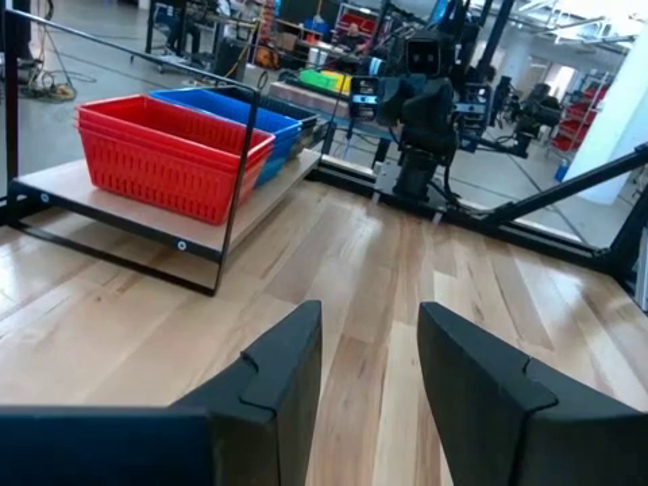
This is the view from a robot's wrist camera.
**whats the distance gripper tips -> the red basket at (162,149)**
325 mm

